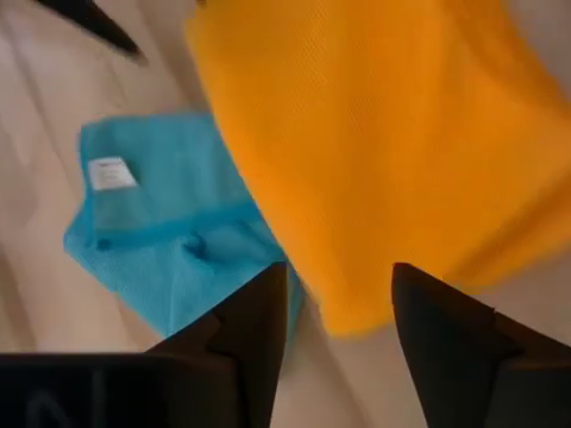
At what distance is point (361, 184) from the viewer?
0.600 ft

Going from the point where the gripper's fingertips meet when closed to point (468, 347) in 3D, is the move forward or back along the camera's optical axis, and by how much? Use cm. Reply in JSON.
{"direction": "back", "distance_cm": 4.3}

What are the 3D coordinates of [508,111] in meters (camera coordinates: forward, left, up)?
(0.156, -0.094, 0.044)

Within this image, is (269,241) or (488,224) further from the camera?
(269,241)

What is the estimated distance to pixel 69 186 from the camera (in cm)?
33.2

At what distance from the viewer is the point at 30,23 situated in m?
0.366

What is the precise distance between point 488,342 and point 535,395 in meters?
0.012

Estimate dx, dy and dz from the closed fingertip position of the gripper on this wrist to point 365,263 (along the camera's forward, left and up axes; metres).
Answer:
(0.070, -0.020, -0.003)

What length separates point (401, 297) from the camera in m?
0.096

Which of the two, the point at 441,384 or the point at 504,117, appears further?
the point at 504,117

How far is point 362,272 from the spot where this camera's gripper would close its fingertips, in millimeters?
73

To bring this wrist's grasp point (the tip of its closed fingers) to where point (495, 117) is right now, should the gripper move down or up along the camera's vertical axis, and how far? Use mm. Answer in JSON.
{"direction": "up", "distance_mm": 62}

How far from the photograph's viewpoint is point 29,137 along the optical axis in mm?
362

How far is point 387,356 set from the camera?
0.197 m

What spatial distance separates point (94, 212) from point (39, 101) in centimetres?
15.2

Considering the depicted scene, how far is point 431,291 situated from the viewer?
0.271 ft

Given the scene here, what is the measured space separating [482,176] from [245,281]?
144 mm

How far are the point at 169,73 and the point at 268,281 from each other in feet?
0.768

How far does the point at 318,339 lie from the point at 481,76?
157 mm

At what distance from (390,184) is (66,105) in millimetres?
293

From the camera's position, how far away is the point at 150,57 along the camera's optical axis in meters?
0.289

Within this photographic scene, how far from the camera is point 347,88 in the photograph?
0.609 feet

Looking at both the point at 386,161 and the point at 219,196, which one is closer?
the point at 386,161

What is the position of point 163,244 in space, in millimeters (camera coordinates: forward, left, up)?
(266, 82, -21)

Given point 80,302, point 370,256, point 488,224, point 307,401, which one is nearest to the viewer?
point 488,224

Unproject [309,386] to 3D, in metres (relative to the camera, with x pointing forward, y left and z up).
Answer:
(0.218, -0.014, -0.099)

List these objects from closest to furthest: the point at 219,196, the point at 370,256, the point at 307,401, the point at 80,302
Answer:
1. the point at 370,256
2. the point at 307,401
3. the point at 219,196
4. the point at 80,302
